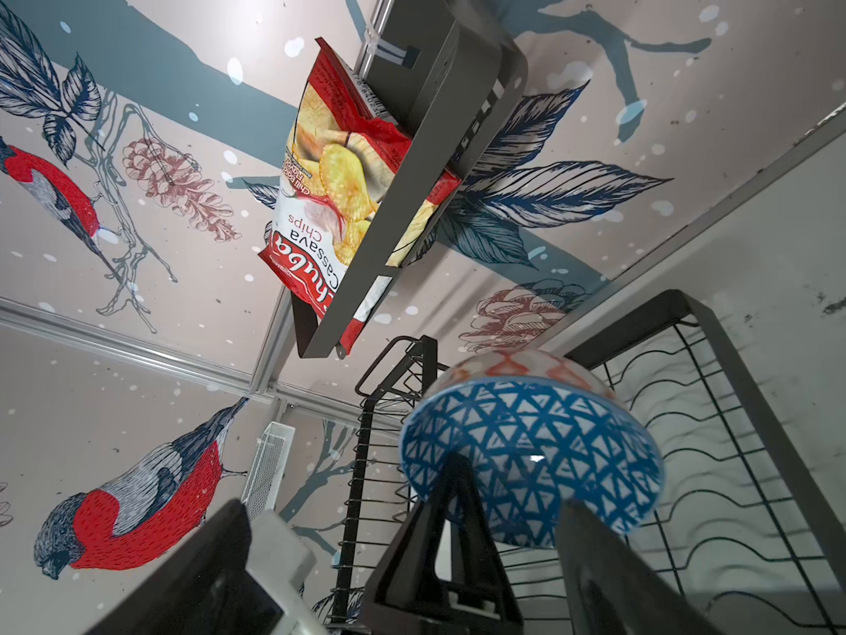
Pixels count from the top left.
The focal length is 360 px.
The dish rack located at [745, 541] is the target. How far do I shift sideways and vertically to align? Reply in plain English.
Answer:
To point right at the dish rack located at [745, 541], I need to shift 286 mm right and 204 mm down.
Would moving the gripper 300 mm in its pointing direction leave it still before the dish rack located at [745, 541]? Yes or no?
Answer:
No
